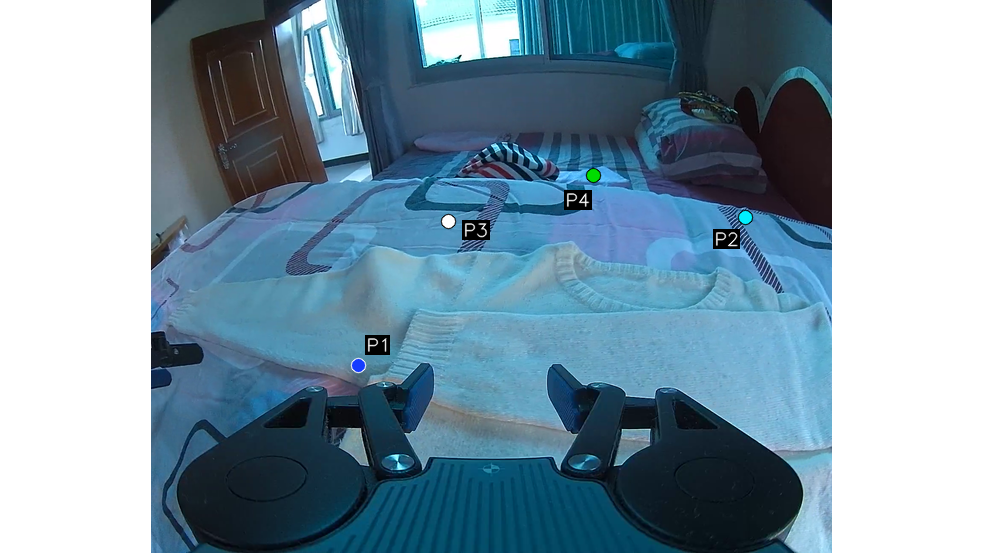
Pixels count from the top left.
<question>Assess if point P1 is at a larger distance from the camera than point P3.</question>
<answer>nope</answer>
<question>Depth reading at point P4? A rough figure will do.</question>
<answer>1002 millimetres</answer>
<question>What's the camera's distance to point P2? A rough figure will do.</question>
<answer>330 millimetres</answer>
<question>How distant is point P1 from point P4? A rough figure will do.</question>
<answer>1018 millimetres</answer>
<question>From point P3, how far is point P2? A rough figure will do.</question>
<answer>412 millimetres</answer>
